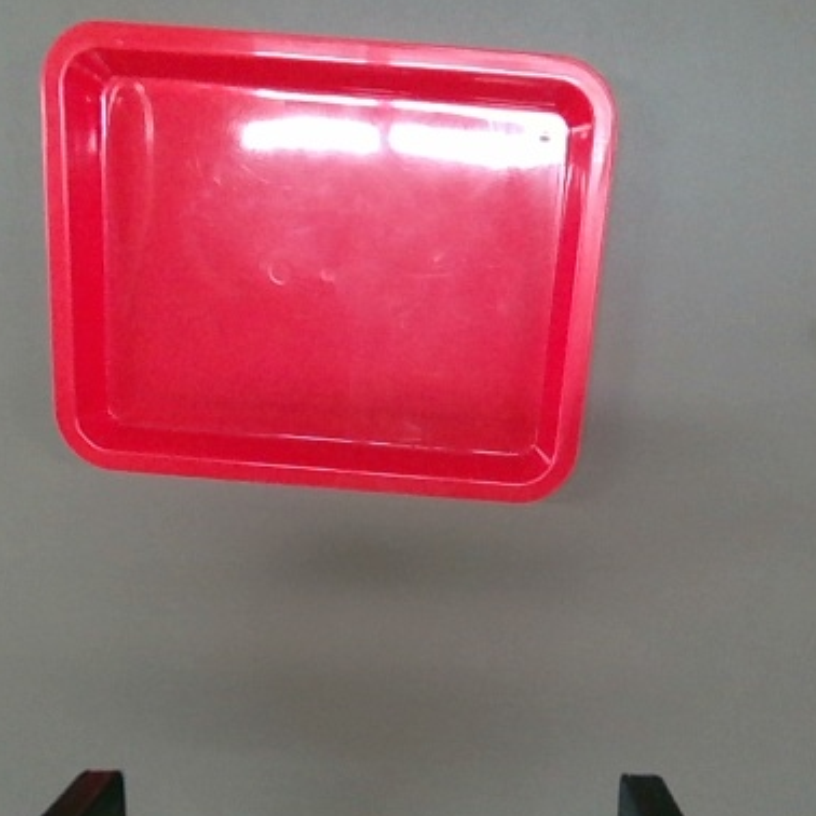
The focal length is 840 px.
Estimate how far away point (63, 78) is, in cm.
47.4
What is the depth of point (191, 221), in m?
0.522
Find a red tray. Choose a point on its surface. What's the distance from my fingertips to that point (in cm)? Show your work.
Where the fingertips would meet: pixel (375, 792), depth ≈ 16.4 cm
Red tray: pixel (324, 251), depth ≈ 52.5 cm
Ahead = object depth − fingertip depth = 52.5 − 16.4 = 36.1 cm
Right of the fingertips ≈ -5.4 cm
Down from the fingertips ≈ -20.3 cm
Total distance = √(ahead² + right² + down²) = √(36.1² + (-5.4)² + (-20.3)²) = 41.8 cm
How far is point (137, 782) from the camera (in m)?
0.631
